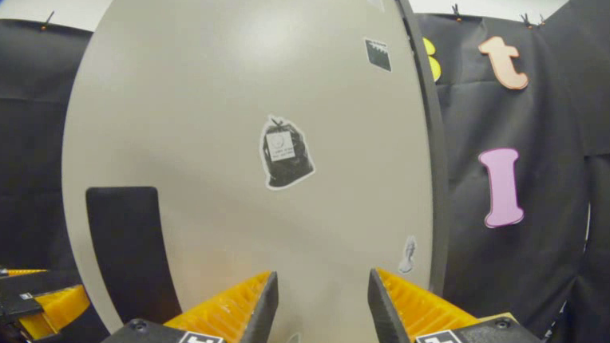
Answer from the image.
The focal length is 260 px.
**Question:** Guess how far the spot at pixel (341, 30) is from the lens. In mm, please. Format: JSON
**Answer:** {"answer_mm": 227}

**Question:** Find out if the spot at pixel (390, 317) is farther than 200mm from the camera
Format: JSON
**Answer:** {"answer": false}

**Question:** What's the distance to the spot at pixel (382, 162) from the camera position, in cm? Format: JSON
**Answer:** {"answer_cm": 24.8}

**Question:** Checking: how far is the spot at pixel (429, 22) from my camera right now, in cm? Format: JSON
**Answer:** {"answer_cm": 81.2}

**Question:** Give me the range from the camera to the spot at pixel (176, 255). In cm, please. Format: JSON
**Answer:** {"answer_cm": 12.3}

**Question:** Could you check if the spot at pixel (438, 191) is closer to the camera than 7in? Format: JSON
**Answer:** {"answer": false}

